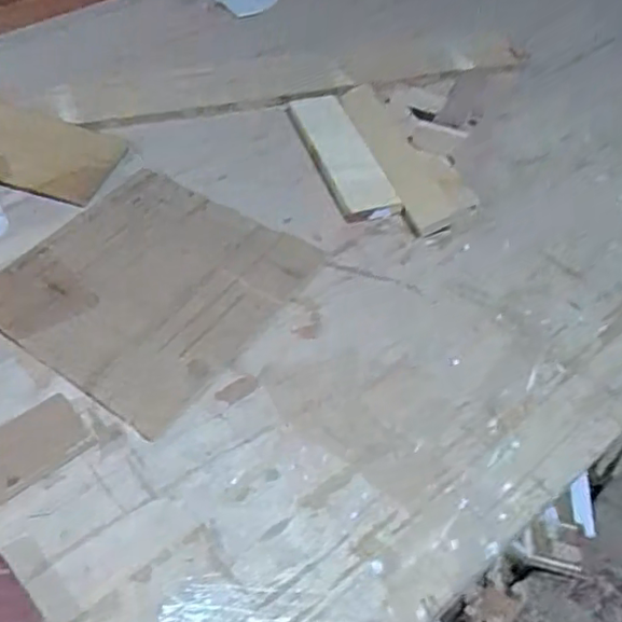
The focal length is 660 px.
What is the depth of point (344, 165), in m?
0.906
